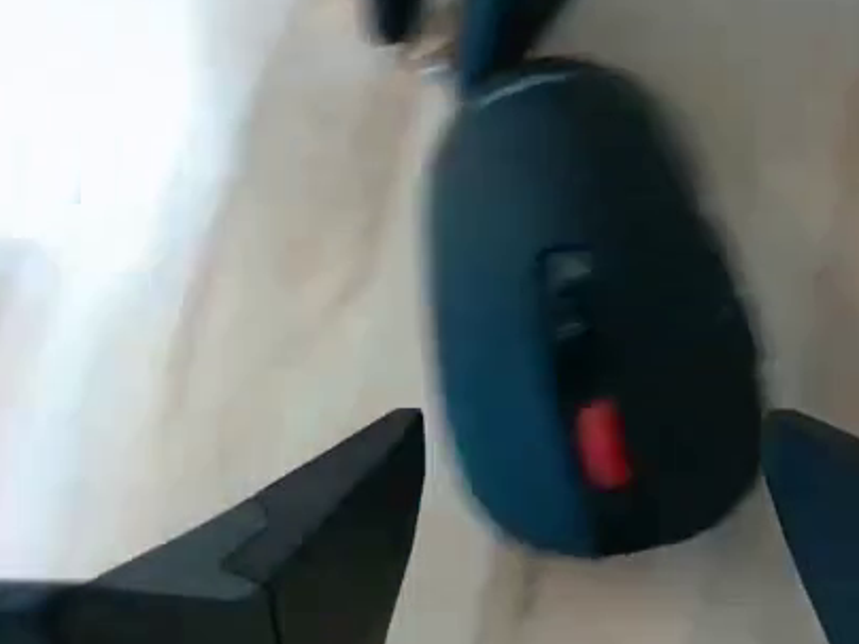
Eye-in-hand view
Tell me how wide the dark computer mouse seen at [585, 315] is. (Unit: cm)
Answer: I'd say 5.6 cm.
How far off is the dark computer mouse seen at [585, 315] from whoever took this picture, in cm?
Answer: The depth is 11.8 cm.
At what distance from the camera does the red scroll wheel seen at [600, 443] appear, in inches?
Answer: That's 4.8 in.
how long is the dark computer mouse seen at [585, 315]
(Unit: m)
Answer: My estimate is 0.094 m.
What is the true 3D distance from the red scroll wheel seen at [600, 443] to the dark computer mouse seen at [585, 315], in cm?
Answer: It comes to 2.3 cm.
